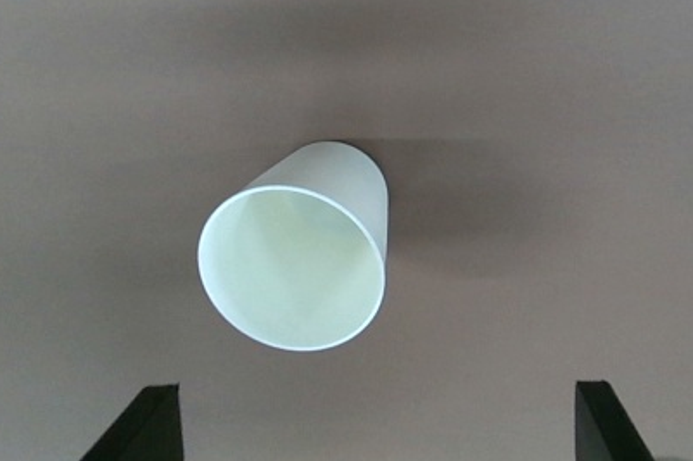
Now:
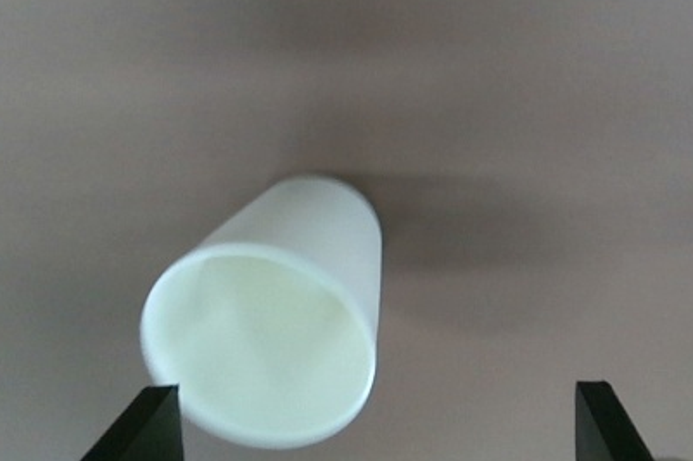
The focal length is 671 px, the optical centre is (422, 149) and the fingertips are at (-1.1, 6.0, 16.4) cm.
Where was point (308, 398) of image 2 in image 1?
[329, 317]
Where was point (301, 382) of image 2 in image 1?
[323, 305]
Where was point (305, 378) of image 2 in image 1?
[326, 303]
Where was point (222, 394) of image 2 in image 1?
[260, 313]
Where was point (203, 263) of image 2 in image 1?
[246, 199]
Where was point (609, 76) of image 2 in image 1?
[575, 57]
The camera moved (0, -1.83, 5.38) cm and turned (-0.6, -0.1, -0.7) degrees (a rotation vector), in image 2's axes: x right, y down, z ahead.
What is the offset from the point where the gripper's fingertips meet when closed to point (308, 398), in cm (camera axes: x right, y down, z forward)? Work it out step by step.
Match in image 1: (329, 317)
Lens distortion: small
Without the rotation = (329, 317) rotated by (0.6, 0.1, 0.7) degrees = (328, 308)
Shift in y = 308 - 398 = -90 px
Pixels from centre = 308 - 149 = 159 px
Depth = (focal length × move down - pixels from centre × move ahead) / shift = (671 × (-1.83) - 159 × 5.38) / (-90) = (-1227.93 - 855.42) / (-90) = -2083.35 / (-90) = 23.1 cm
Right of the camera = (x - centre x) × depth / focal length = (308 - 422) × 23.1 / 671 = -3.9 cm
Down from the camera = (y - centre y) × depth / focal length = (398 - 149) × 23.1 / 671 = 8.6 cm
From the fingertips = (right, down, depth) - fingertips = (-3.9, 8.6, 23.1) - (-1.1, 6.0, 16.4) = (-2.8, 2.6, 6.7) cm
Would closing now pinch that exact spot? no
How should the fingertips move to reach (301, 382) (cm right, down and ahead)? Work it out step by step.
Match in image 1: (323, 305)
Lens distortion: small
Without the rotation = (323, 305) rotated by (0.6, 0.1, 0.7) degrees = (323, 296)
Shift in y = 296 - 382 = -86 px
Pixels from centre = 296 - 149 = 147 px
Depth = (focal length × move down - pixels from centre × move ahead) / shift = (671 × (-1.83) - 147 × 5.38) / (-86) = (-1227.93 - 790.86) / (-86) = -2018.79 / (-86) = 23.5 cm
Right of the camera = (x - centre x) × depth / focal length = (301 - 422) × 23.5 / 671 = -4.2 cm
Down from the camera = (y - centre y) × depth / focal length = (382 - 149) × 23.5 / 671 = 8.2 cm
From the fingertips = (right, down, depth) - fingertips = (-4.2, 8.2, 23.5) - (-1.1, 6.0, 16.4) = (-3.1, 2.2, 7.1) cm
Would closing now pinch that exact spot? no
